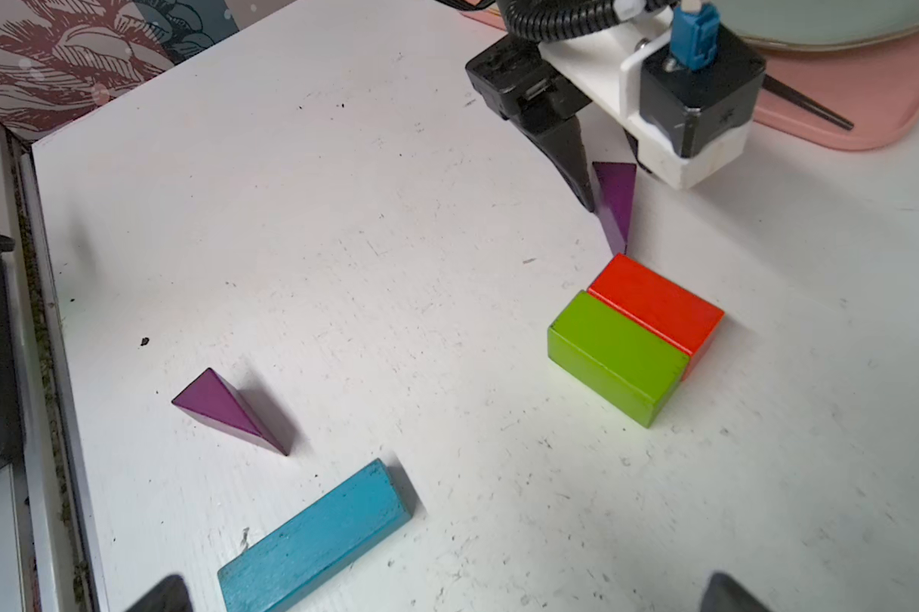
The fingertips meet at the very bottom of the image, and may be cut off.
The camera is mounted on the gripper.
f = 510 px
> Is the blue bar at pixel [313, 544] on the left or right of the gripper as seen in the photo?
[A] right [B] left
[B] left
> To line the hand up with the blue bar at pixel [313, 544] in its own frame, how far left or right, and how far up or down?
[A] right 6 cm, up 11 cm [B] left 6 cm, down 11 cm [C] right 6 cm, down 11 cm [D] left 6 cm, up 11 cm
[B] left 6 cm, down 11 cm
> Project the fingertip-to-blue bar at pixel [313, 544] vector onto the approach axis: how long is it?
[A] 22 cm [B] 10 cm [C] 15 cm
[B] 10 cm
